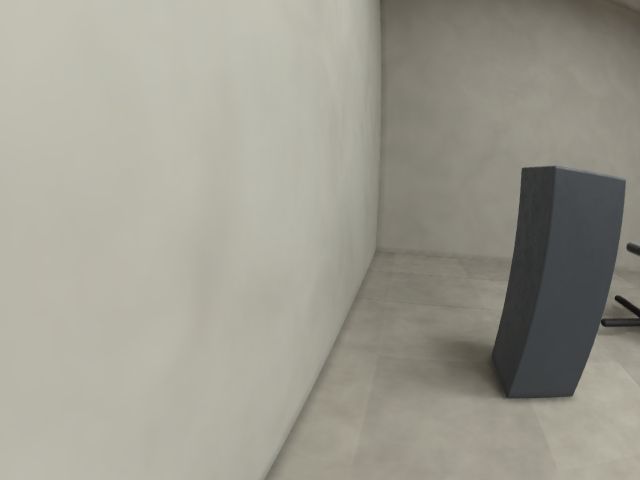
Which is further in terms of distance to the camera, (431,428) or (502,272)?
(502,272)

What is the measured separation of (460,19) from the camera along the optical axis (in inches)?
92.92

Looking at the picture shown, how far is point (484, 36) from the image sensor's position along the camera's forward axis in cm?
233.6

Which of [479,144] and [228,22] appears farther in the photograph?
[479,144]

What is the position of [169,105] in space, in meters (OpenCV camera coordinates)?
(-0.166, -0.148, 0.301)

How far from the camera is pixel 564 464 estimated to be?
54.6 cm

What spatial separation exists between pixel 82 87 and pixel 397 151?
2.865 meters

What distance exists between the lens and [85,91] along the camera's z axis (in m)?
0.194

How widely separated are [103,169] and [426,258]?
2839 mm

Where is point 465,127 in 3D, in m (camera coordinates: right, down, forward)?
(1.344, -1.039, 2.594)

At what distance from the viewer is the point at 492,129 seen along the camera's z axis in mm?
2525

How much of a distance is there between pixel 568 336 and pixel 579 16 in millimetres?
3487

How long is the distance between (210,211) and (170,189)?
0.087 m

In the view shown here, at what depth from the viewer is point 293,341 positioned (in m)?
0.795

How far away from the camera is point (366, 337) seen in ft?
4.588

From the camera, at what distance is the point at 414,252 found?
295.3 centimetres

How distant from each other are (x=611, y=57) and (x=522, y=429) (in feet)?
12.190

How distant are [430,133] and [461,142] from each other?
0.304 meters

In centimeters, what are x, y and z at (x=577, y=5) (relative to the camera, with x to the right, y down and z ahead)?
(275.0, -250.5, 190.2)

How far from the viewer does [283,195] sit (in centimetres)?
65.7

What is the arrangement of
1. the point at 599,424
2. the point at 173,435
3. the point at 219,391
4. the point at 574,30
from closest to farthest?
the point at 173,435, the point at 219,391, the point at 599,424, the point at 574,30

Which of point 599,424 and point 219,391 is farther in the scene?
point 599,424

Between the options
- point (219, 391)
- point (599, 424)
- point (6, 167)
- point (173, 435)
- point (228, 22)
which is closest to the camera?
point (6, 167)
